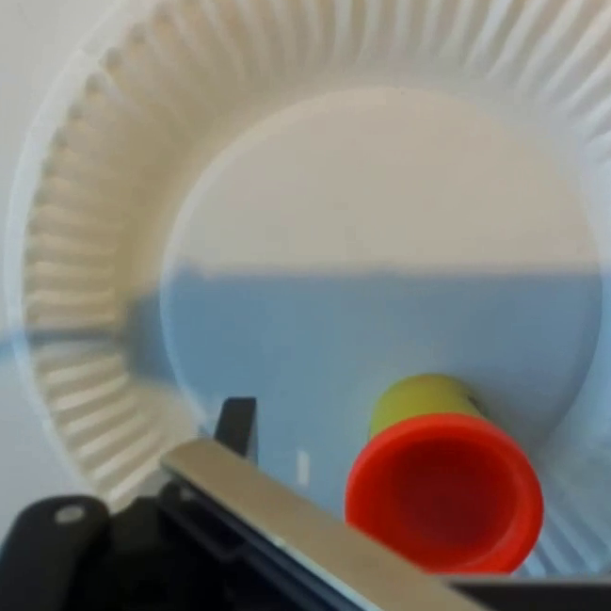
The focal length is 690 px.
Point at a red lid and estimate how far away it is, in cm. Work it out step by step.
Location: (444, 502)
Edges: (369, 442), (534, 543)
Size in pixels = √((534 − 369)² + (543 − 442)²) = 193 px
True size ≈ 4.9 cm
Distance = focal length × true size ÷ size in pixels = 690 × 4.9 ÷ 193 = 17.5 cm
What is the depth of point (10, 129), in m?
0.212
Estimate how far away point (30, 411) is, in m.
0.245
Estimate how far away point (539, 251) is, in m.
0.208
